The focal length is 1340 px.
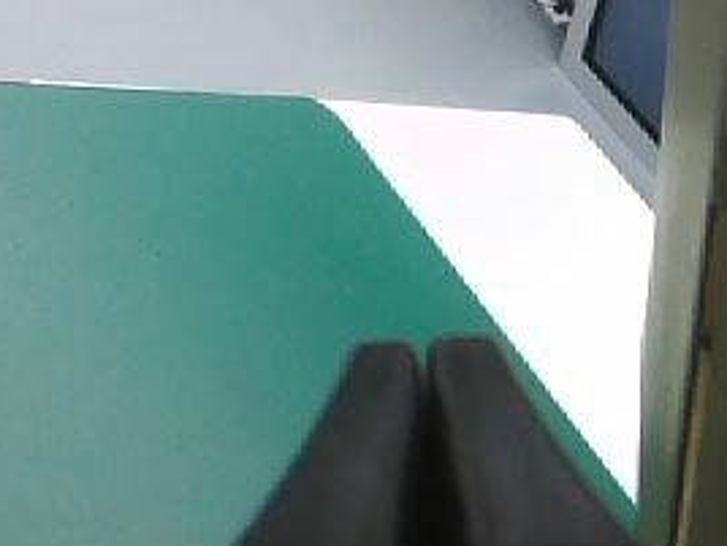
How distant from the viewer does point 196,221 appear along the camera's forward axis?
818 mm

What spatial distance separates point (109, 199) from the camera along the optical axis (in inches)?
30.41

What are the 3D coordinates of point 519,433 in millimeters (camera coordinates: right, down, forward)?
(11, 11, 99)

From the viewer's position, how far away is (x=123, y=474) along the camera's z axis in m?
0.645

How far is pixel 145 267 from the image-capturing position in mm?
754

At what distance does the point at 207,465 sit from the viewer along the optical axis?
686 mm

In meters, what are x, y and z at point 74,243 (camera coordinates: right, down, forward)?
(-0.154, -0.017, 0.727)

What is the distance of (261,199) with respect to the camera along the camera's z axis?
2.904 ft

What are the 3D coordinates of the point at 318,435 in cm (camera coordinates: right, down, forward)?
(-0.3, 1.2, 10.1)

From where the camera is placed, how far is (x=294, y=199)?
909 millimetres

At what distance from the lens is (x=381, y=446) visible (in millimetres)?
98

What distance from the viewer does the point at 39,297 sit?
2.230ft
